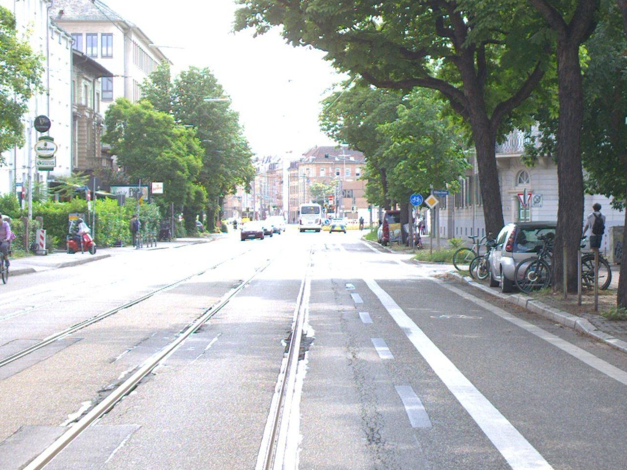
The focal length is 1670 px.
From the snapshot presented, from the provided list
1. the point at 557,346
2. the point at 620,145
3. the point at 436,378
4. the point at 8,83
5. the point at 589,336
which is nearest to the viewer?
the point at 436,378

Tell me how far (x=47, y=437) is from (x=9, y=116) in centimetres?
3900

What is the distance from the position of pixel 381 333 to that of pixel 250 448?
35.1 feet

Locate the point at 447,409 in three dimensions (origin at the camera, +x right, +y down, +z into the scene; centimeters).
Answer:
(106, 137, 1325)

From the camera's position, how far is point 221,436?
1155 centimetres

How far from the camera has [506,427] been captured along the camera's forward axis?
12.2 m

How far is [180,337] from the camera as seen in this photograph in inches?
822

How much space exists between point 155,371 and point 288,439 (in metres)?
5.07

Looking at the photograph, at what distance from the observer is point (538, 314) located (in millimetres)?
26401

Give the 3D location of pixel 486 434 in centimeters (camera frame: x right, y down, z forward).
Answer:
(123, 140, 1185)

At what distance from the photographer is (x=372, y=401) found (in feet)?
45.5

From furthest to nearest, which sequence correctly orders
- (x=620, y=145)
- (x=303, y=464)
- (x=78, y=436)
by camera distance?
1. (x=620, y=145)
2. (x=78, y=436)
3. (x=303, y=464)

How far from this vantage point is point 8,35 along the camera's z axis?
166ft

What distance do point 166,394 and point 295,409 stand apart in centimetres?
147

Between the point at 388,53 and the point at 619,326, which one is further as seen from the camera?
the point at 388,53

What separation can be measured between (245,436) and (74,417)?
1.81m

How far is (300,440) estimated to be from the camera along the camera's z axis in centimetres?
1146

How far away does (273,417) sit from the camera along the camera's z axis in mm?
12787

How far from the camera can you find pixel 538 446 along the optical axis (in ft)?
37.2

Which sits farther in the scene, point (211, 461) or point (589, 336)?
point (589, 336)

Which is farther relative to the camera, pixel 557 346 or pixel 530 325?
pixel 530 325

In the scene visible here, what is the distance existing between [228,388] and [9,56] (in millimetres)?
33240

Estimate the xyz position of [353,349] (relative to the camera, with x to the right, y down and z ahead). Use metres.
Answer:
(0.46, 1.31, 19.19)
